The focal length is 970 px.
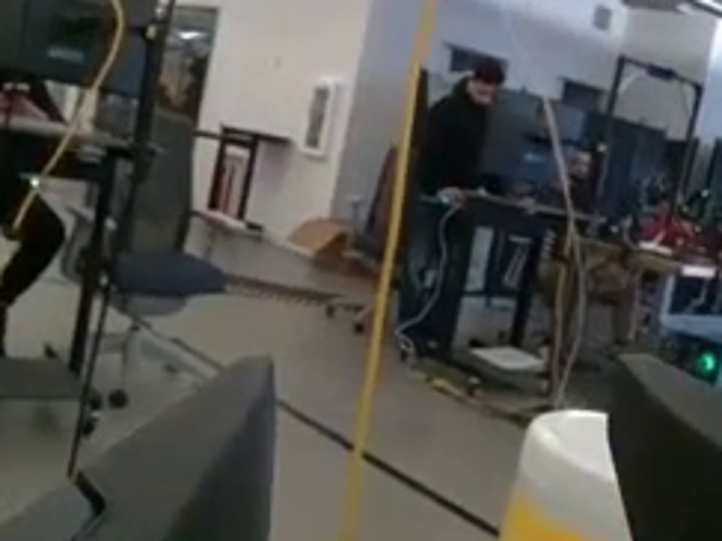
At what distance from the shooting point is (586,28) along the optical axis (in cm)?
602.5

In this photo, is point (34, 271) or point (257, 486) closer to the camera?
point (257, 486)

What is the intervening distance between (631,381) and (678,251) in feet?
17.201

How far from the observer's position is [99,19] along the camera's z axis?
3006 millimetres

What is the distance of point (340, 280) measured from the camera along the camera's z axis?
6163 millimetres

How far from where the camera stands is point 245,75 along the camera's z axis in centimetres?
671.9

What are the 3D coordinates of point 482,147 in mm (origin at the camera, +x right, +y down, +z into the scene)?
(593, -608, 4706)

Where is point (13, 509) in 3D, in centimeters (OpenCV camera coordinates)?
(-95.9, 65.6, 266.7)

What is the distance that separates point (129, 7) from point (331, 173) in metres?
3.449

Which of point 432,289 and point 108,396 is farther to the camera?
point 432,289

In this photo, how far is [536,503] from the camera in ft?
1.284

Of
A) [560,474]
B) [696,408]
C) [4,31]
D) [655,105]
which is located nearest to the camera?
[696,408]

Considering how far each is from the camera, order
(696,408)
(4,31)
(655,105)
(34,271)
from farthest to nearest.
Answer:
(655,105) > (34,271) > (4,31) > (696,408)

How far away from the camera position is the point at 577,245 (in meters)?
4.897

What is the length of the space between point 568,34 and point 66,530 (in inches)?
248.81

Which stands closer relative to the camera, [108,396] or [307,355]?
[108,396]

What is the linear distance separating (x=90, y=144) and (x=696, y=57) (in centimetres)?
412.0

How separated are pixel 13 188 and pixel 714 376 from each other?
3567 millimetres

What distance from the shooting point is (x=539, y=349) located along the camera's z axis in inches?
205.24

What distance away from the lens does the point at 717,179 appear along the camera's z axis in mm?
5642

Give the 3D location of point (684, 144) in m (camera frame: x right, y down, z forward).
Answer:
(1.872, -0.736, 5.559)

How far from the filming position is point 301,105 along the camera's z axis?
656.6 centimetres

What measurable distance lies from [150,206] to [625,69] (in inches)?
126.24
